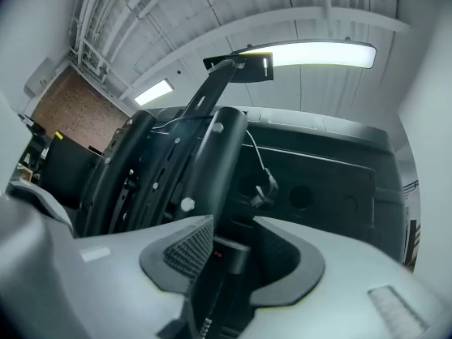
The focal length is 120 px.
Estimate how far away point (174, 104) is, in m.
2.34
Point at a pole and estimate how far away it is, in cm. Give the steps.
Pixel: (215, 164)
Endpoints: (195, 160), (233, 173)
Apparent span = √((233 - 195)² + (173 - 160)²) = 40 px
True span ≈ 4.4 cm
Depth = focal length · true span / apparent span = 120 · 4.4 / 40 = 13.2 cm
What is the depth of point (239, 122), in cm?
15.2
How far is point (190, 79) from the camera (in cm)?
164.8
